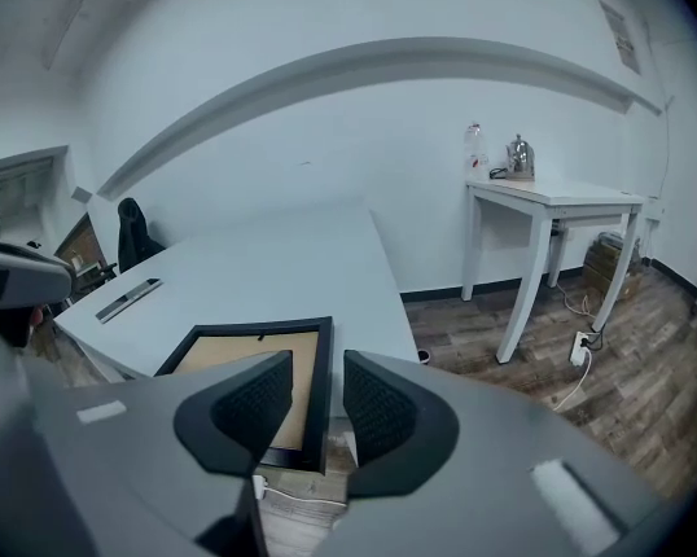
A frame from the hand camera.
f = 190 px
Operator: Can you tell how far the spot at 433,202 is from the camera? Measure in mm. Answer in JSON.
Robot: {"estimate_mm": 1023}
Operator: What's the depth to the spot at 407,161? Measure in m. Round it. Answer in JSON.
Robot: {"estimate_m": 0.92}
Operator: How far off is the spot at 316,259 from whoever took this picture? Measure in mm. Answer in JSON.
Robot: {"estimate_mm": 331}
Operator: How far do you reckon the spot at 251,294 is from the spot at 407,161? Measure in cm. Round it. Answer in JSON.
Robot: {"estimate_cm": 103}
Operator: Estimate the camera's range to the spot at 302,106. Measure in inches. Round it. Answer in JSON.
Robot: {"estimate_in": 32}
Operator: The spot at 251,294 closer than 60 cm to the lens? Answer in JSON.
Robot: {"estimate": true}
